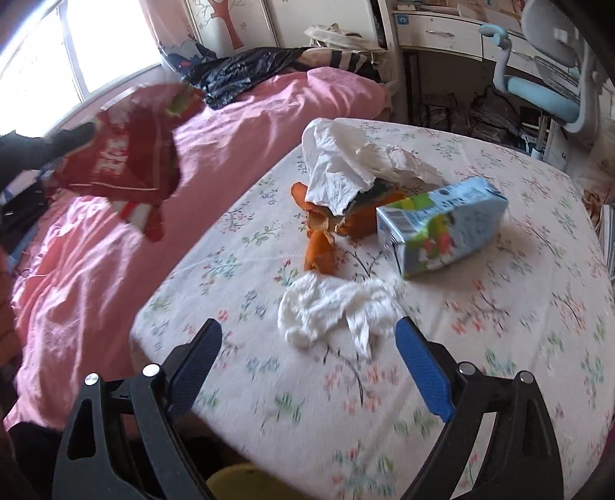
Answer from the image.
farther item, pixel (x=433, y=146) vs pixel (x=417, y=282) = Pixel (x=433, y=146).
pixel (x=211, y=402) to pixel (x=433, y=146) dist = 42.0 centimetres.
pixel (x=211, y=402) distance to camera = 13.9 centimetres.
